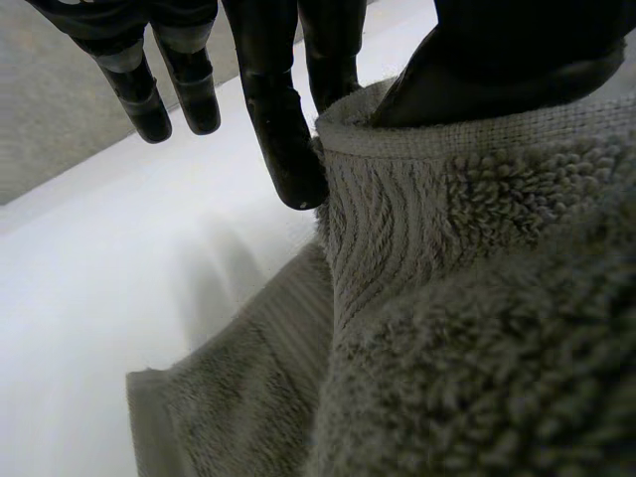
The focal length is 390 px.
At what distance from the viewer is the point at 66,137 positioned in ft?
1.70

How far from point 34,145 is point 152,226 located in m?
0.33

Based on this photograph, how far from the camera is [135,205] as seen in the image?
1.180ft

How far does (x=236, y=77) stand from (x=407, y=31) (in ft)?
0.85

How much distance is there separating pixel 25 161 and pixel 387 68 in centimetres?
47.6

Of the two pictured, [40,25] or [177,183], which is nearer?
[177,183]

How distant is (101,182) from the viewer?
17.24 inches

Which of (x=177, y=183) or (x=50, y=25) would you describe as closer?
(x=177, y=183)

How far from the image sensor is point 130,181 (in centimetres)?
40.9

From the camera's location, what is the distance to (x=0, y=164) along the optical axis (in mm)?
499

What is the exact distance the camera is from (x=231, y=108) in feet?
1.57

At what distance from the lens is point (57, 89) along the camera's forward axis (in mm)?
492

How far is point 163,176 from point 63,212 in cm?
11.6

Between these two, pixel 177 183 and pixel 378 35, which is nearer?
pixel 177 183

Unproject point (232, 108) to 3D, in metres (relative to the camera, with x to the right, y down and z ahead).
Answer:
(-0.107, -0.163, 0.477)

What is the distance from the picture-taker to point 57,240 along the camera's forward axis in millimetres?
351

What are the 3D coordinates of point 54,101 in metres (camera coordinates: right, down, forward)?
(-0.340, -0.180, 0.496)
